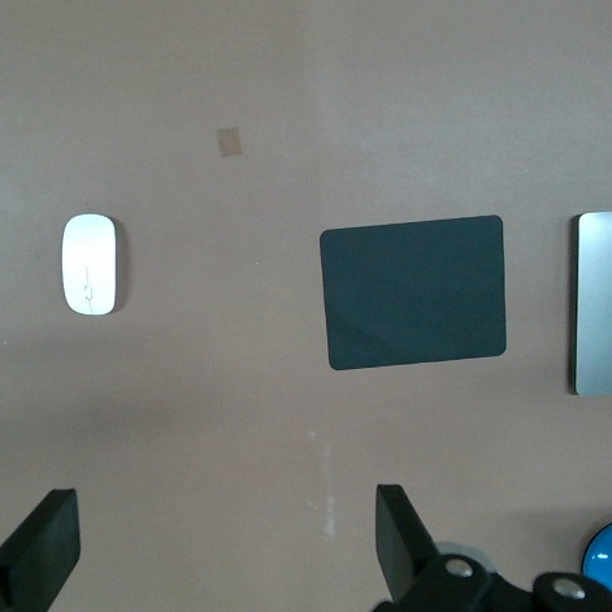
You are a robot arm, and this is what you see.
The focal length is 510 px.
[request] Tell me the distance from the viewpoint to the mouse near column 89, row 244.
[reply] 21.8in
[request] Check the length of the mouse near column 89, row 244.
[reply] 4.4in
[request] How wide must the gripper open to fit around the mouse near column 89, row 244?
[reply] 2.4in
